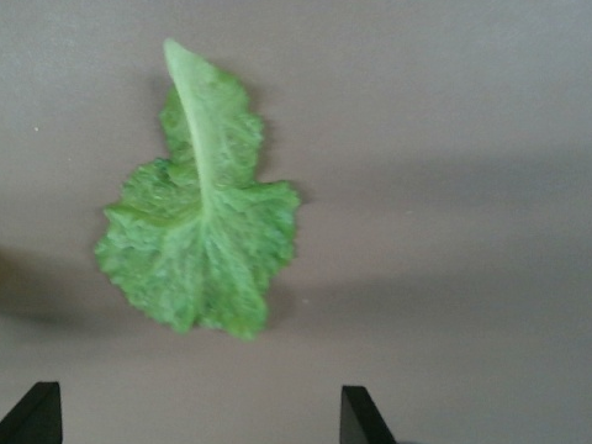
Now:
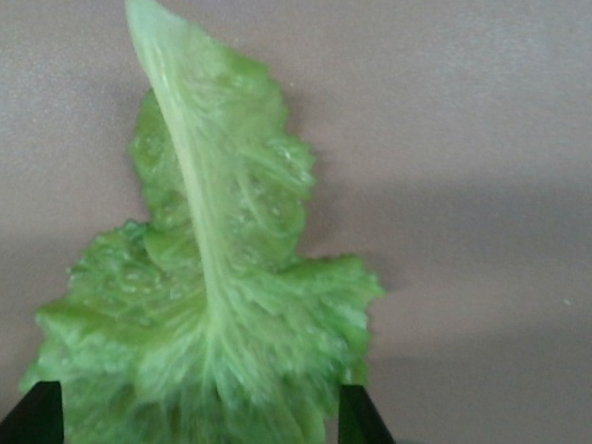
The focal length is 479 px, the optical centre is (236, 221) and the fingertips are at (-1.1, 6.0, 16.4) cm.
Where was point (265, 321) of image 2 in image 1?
[234, 216]
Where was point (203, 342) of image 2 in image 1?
[199, 226]
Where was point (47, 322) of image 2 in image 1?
[111, 213]
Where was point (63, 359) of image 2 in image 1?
[121, 234]
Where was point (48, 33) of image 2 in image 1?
[110, 47]
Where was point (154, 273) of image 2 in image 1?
[172, 188]
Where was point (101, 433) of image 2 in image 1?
[139, 281]
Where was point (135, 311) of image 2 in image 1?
[160, 210]
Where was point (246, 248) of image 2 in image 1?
[224, 174]
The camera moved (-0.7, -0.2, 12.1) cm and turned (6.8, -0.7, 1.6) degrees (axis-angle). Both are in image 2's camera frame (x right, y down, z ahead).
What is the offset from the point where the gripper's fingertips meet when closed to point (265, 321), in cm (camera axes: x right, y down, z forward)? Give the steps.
Match in image 1: (234, 216)
Lens distortion: small
Corrected for the turn = (234, 216) rotated by (-6.8, 0.7, -1.6) degrees = (241, 273)
Parallax in y = 273 - 321 = -48 px
Pixels from centre = 273 - 221 = 52 px
Depth = (focal length × move down - pixels from centre × move ahead) / parallax = (479 × (-0.2) - 52 × 12.1) / (-48) = (-95.8 - 629.2) / (-48) = -725 / (-48) = 15.1 cm
Right of the camera = (x - centre x) × depth / focal length = (265 - 236) × 15.1 / 479 = 0.9 cm
Down from the camera = (y - centre y) × depth / focal length = (321 - 221) × 15.1 / 479 = 3.2 cm
Offset = (right, down, depth) - fingertips = (0.9, 3.2, 15.1) - (-1.1, 6.0, 16.4) = (2.0, -2.8, -1.3) cm
Between the fingers? no
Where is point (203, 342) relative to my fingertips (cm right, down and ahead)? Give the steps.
Match in image 1: (199, 226)
Lens distortion: small
Corrected for the turn = (199, 226) rotated by (-6.8, 0.7, -1.6) degrees = (206, 284)
Parallax in y = 284 - 342 = -58 px
Pixels from centre = 284 - 221 = 63 px
Depth = (focal length × move down - pixels from centre × move ahead) / parallax = (479 × (-0.2) - 63 × 12.1) / (-58) = (-95.8 - 762.3) / (-58) = -858.1 / (-58) = 14.8 cm
Right of the camera = (x - centre x) × depth / focal length = (203 - 236) × 14.8 / 479 = -1.0 cm
Down from the camera = (y - centre y) × depth / focal length = (342 - 221) × 14.8 / 479 = 3.7 cm
Offset = (right, down, depth) - fingertips = (-1.0, 3.7, 14.8) - (-1.1, 6.0, 16.4) = (0.1, -2.3, -1.6) cm
Between the fingers? no
